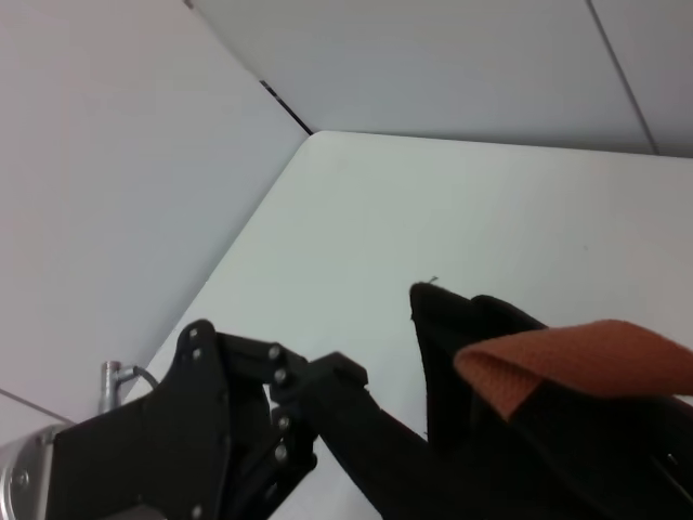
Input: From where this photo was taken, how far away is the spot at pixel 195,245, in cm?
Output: roughly 71.0 centimeters
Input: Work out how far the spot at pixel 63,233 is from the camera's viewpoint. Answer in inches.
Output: roughly 24.1 inches
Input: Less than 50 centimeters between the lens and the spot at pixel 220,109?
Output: nope
